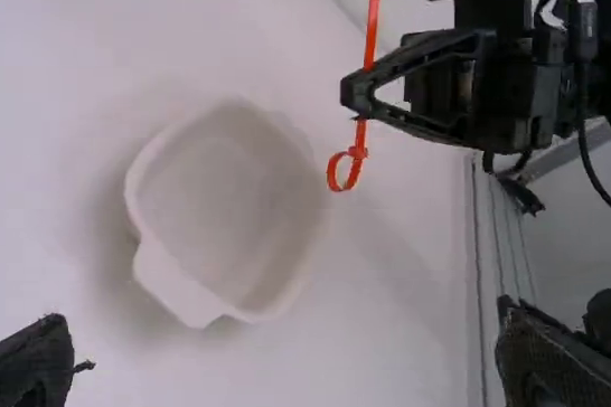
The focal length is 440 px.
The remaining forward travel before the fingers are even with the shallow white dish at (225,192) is 26cm.
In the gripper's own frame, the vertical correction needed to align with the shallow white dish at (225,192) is 10cm down.
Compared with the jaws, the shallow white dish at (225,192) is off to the left.
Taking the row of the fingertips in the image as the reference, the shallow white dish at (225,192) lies above it.
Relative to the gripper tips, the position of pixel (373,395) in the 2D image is lower.
